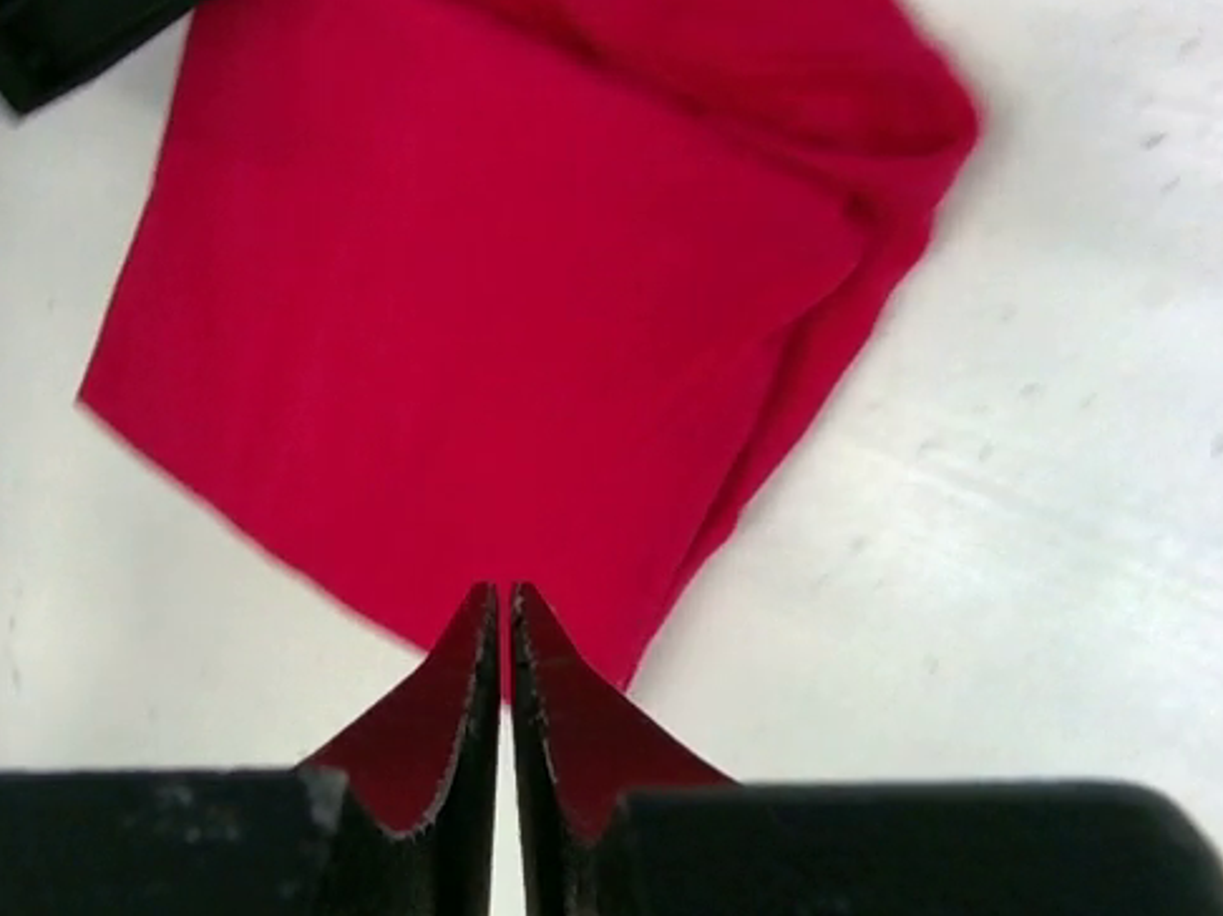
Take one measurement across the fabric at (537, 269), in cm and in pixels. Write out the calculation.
Actual size ≈ 21.5 cm
Opposite edges: (170, 122), (831, 388)
Apparent size = sqrt((831 - 170)^2 + (388 - 122)^2) = 713 px
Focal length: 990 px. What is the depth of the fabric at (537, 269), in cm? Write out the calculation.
Depth = focal length * actual size / apparent size = 990 * 21.5 / 713 = 29.9 cm
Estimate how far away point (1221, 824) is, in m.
0.260
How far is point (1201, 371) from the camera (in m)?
0.231
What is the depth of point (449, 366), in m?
0.297
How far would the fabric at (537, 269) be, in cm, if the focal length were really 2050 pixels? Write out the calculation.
Depth = focal length * actual size / apparent size = 2050 * 21.5 / 713 = 61.8 cm
